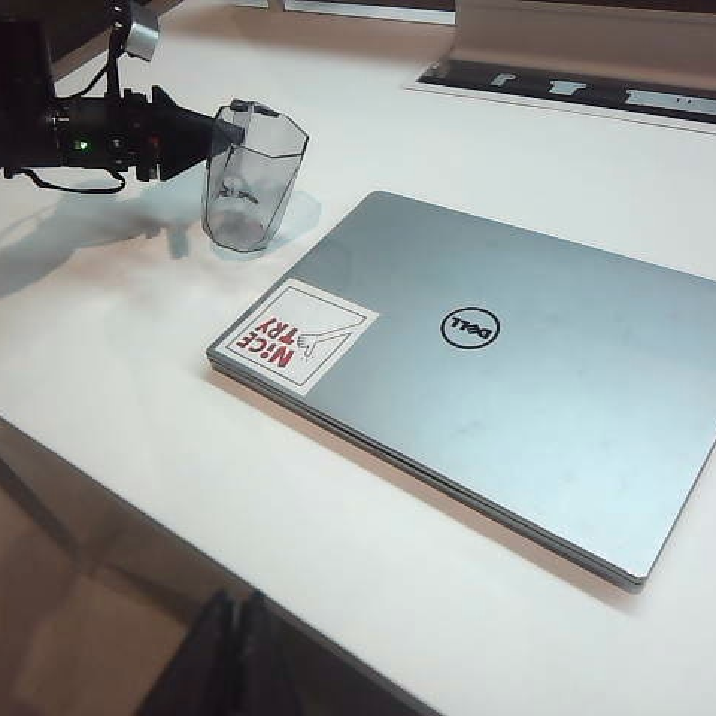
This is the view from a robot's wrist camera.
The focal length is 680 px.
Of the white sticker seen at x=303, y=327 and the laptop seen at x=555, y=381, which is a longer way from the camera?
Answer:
The white sticker.
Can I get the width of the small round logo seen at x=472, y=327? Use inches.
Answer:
1.6 inches.
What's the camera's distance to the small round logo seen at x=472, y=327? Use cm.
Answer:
47.5 centimetres.
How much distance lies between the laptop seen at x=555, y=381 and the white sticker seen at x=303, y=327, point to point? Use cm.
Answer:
18.2 centimetres.
